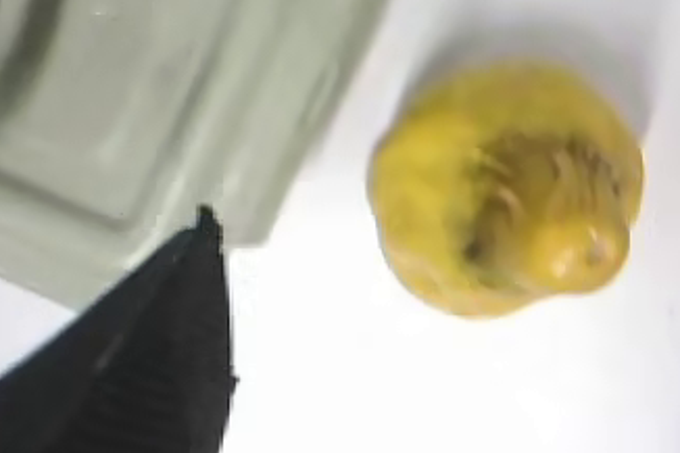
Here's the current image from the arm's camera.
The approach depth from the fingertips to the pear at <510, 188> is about 12.4 cm.
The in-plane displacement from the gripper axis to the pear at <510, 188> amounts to 0.8 cm right and 6.0 cm down.
